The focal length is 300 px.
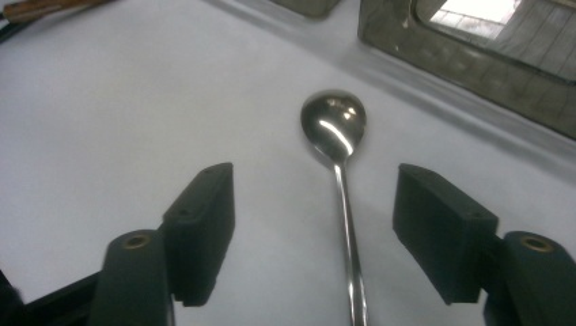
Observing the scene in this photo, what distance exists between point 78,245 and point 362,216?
0.157 m

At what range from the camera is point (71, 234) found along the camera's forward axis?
0.550 ft

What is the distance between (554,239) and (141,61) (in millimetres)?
269

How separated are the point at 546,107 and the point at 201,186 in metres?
0.167

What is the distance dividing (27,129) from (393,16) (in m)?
0.251

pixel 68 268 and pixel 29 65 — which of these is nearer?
pixel 68 268

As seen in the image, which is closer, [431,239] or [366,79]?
[431,239]

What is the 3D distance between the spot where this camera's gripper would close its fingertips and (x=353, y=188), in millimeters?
52

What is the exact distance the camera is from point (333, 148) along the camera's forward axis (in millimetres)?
165

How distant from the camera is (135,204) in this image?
0.558 feet

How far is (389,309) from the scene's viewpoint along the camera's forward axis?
132 millimetres

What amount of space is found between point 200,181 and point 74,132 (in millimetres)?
165

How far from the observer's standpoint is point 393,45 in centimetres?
17.8

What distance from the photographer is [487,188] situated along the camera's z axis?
5.80 inches

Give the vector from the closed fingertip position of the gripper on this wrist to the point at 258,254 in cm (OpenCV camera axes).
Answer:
(-2.3, 4.0, 3.7)

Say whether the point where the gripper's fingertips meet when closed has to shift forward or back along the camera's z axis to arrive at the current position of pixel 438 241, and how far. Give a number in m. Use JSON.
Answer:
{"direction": "back", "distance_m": 0.036}

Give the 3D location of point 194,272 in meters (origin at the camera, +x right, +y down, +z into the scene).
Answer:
(-0.022, 0.025, 0.069)

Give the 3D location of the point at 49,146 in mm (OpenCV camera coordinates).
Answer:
(-160, -11, 197)

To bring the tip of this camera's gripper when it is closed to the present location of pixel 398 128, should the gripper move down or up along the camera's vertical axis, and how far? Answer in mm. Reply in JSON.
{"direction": "up", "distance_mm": 26}

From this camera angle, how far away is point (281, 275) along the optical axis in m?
0.144

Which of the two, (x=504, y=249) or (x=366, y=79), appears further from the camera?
(x=366, y=79)

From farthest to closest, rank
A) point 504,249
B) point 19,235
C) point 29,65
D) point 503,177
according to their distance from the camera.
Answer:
point 29,65 → point 19,235 → point 503,177 → point 504,249

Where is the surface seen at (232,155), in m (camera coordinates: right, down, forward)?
(-0.032, -0.004, 0.175)

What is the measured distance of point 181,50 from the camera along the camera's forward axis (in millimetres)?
218

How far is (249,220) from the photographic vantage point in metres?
0.157

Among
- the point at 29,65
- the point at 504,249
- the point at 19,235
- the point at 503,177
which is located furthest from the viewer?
the point at 29,65

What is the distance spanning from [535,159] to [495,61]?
5.4 centimetres
